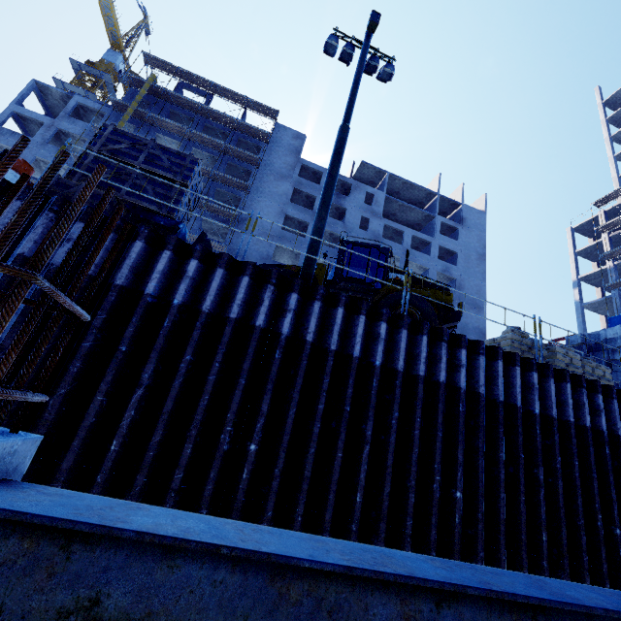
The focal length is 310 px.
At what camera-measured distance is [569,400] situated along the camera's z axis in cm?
735

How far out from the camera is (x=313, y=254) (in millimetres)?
7473

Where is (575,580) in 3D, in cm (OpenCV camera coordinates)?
(520, 530, 609)

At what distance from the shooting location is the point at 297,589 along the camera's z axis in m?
1.22

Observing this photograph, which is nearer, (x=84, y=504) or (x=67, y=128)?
(x=84, y=504)

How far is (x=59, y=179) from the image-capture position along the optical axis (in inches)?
253

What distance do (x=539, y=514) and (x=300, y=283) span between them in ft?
21.9

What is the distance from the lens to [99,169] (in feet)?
4.32

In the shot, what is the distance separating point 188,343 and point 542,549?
7755 millimetres

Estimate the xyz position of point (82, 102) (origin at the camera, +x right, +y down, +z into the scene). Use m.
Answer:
(-23.91, -21.87, 32.62)

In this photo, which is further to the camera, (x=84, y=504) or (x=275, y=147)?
(x=275, y=147)

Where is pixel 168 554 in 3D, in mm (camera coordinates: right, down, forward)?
(-523, 897, 1142)

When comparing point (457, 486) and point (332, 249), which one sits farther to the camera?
point (332, 249)

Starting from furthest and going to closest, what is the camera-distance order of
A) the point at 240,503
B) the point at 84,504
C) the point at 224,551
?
the point at 240,503, the point at 84,504, the point at 224,551

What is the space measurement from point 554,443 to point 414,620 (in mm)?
7623

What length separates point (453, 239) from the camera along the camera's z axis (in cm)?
4375

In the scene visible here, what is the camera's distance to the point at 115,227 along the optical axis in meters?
5.63

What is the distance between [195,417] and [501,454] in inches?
239

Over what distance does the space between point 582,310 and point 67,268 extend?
167 feet

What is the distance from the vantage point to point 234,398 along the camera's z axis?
208 inches

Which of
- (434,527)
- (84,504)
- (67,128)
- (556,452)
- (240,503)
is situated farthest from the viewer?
(67,128)

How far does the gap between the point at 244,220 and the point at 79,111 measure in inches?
868

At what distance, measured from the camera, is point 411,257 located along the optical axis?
38.6 meters
